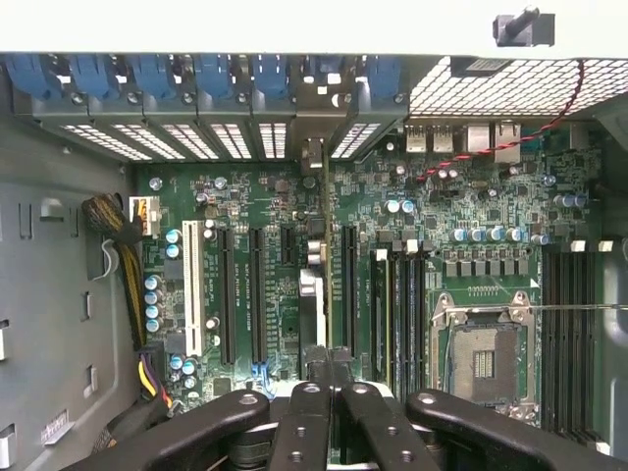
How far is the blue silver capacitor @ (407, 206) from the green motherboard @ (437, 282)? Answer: Straight-line distance, the blue silver capacitor @ (407, 206) to the green motherboard @ (437, 282): 6 cm.
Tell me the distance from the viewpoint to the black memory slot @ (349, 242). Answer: Looking through the camera, the black memory slot @ (349, 242) is about 26 cm away.
